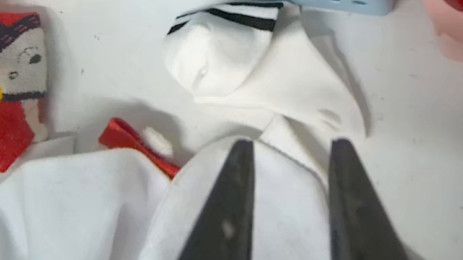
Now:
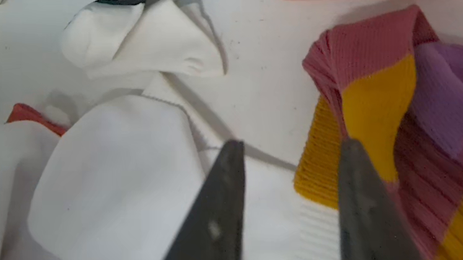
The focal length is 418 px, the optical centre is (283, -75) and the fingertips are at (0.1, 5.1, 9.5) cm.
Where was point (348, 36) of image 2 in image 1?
out of view
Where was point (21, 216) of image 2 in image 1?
out of view
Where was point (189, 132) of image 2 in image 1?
[325, 209]
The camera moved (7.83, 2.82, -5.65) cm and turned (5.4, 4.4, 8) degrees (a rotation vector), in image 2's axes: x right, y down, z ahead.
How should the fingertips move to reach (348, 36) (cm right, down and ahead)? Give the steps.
In image 1: out of view, so can't triangulate
Depth ≈ 21.8 cm
Right of the camera ≈ 3.4 cm
Down from the camera ≈ 5.4 cm
From the fingertips = (right, down, depth) - fingertips = (3.4, 5.4, 21.8) - (0.1, 5.1, 9.5) = (3.3, 0.3, 12.3) cm
If I closed now, would that point be between the fingertips? no
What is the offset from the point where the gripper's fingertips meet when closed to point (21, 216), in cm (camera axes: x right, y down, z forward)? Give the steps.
In image 1: out of view, so can't triangulate
Depth ≈ 22.9 cm
Right of the camera ≈ -14.5 cm
Down from the camera ≈ 15.0 cm
From the fingertips = (right, down, depth) - fingertips = (-14.5, 15.0, 22.9) - (0.1, 5.1, 9.5) = (-14.6, 9.9, 13.4) cm
If I closed now, would that point be between the fingertips? no
